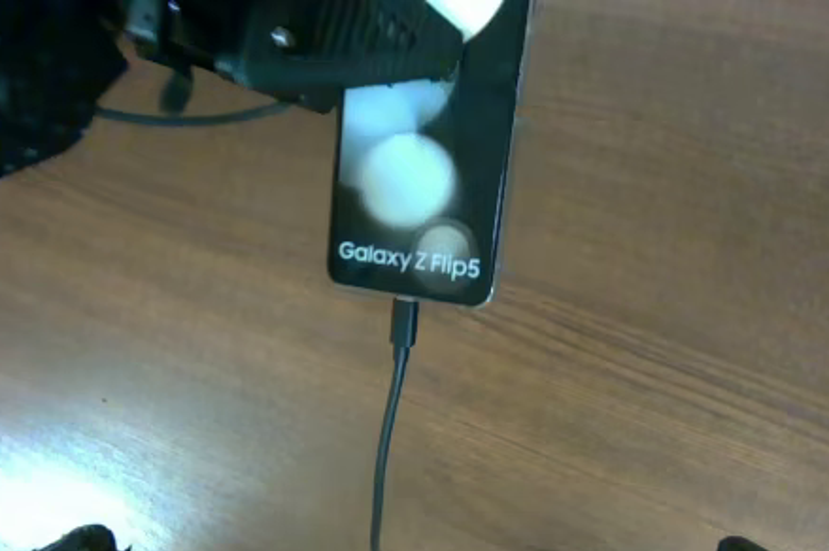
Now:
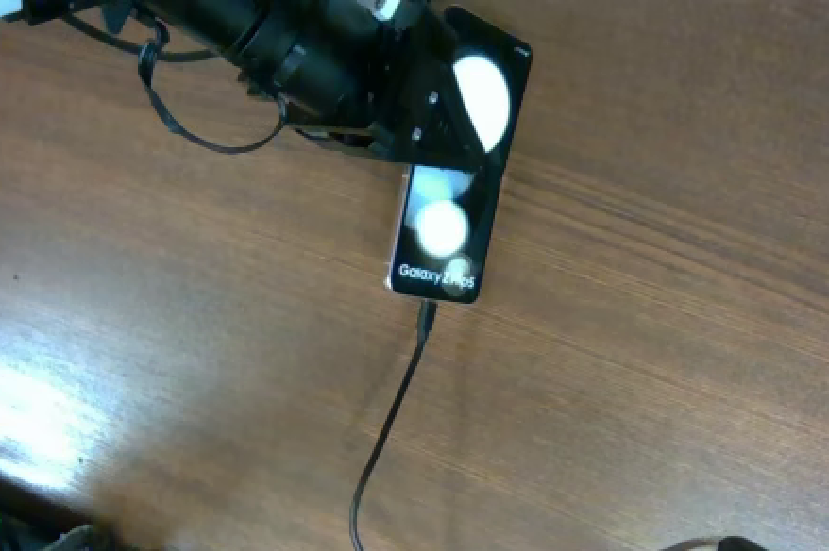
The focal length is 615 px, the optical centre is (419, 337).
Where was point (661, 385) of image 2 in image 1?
[712, 531]
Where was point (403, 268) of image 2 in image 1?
moved
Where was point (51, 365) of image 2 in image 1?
[127, 482]
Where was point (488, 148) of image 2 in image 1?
moved
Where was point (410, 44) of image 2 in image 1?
moved
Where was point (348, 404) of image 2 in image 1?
[403, 535]
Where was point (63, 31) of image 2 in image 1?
[170, 188]
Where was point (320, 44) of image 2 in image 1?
moved
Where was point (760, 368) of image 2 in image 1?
[811, 518]
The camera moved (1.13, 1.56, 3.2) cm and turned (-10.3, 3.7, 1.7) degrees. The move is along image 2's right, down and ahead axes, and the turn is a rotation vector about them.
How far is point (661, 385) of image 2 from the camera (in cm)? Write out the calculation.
Same point in image 1: (712, 531)
Lens distortion: small
Corrected for the turn = (712, 531) rotated by (10.3, -3.7, -1.7) degrees = (659, 404)
Parallax in y = 404 − 385 = 19 px
Pixels from centre = 404 − 337 = 67 px
Depth = (focal length × move down − pixels from centre × move ahead) / parallax = (615 × 1.56 − 67 × 3.2) / 19 = (959.4 − 214.4) / 19 = 745 / 19 = 39.2 cm
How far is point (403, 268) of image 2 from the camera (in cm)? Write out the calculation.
Same point in image 1: it moved, so can't triangulate
Depth by eye ≈ 37.3 cm
